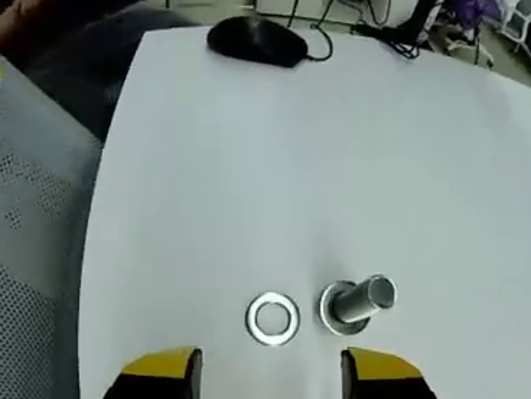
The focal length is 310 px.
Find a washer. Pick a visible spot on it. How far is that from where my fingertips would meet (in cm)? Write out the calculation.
Where the fingertips would meet: pixel (286, 343), depth ≈ 12.8 cm
Washer: pixel (271, 298), depth ≈ 20.4 cm
Forward = object depth - fingertip depth = 20.4 - 12.8 = 7.6 cm
Right of the fingertips ≈ -0.4 cm
Down from the fingertips ≈ -0.1 cm
Distance = √(forward² + right² + down²) = √(7.6² + (-0.4)² + (-0.1)²) = 7.6 cm
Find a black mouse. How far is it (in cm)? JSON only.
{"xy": [248, 38], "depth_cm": 29.1}
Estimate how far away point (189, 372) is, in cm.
9.1
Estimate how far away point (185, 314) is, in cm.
19.5
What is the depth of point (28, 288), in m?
0.18
